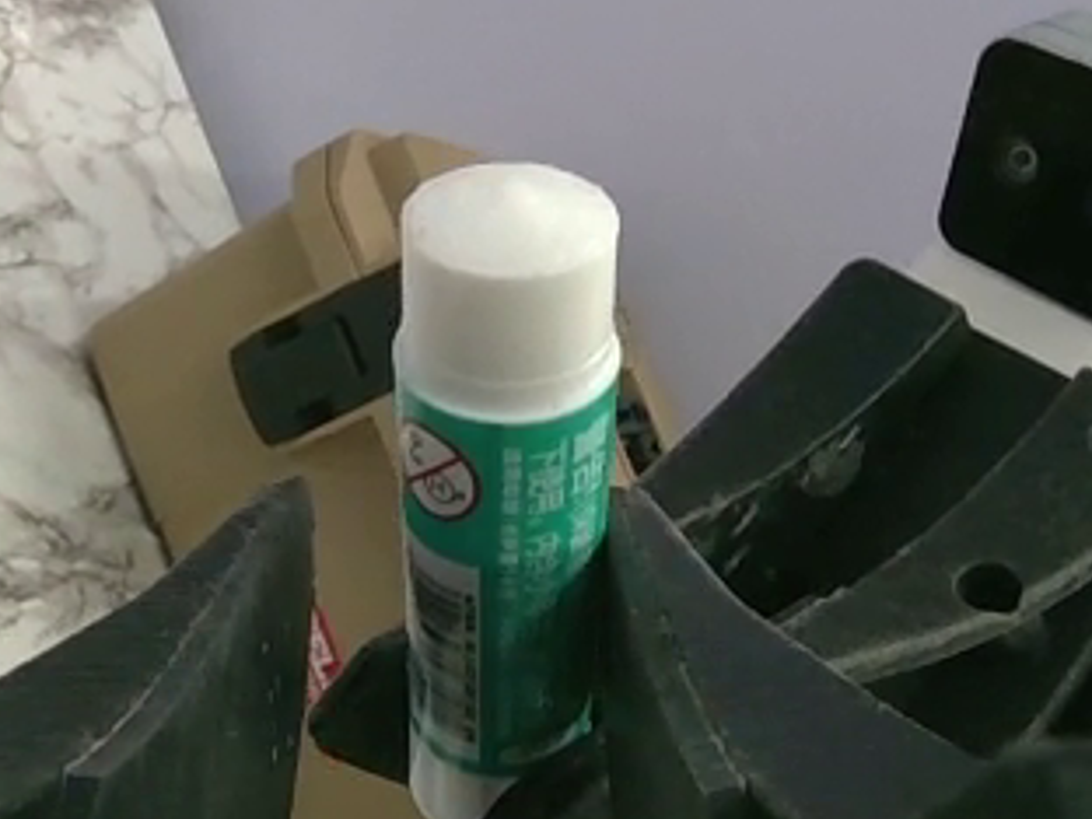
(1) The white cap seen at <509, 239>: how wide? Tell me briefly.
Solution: About 17 millimeters, judging by the image.
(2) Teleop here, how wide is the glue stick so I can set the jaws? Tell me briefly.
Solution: Approximately 18 millimeters.
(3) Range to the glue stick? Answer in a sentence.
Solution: That's 110 millimeters.
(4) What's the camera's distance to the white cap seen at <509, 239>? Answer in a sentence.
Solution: I'd say 109 millimeters.
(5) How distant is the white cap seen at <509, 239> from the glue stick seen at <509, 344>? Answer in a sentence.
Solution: They're about 8 millimeters apart.
